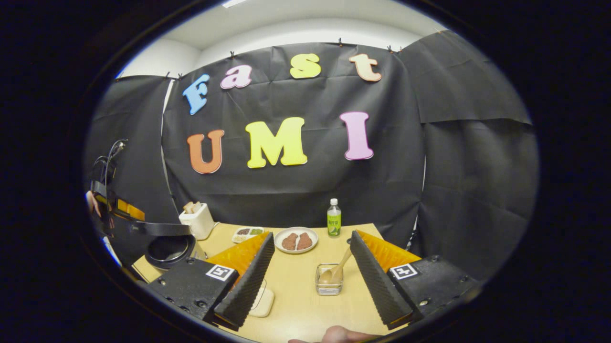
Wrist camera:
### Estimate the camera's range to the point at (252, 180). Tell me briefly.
The distance from the camera to the point at (252, 180) is 887 mm.

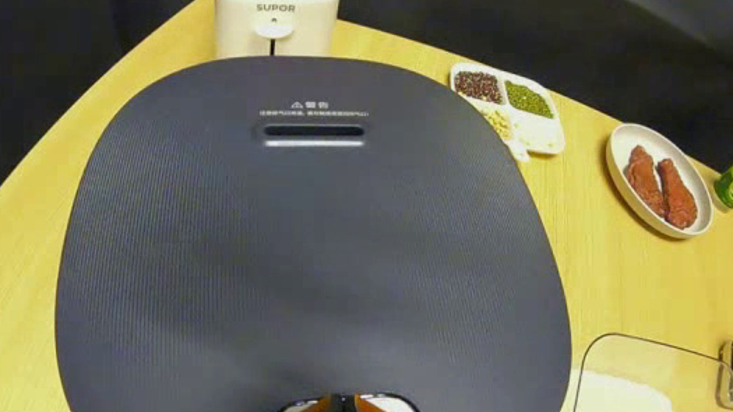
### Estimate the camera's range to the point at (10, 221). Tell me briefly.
The distance from the camera to the point at (10, 221) is 309 mm.

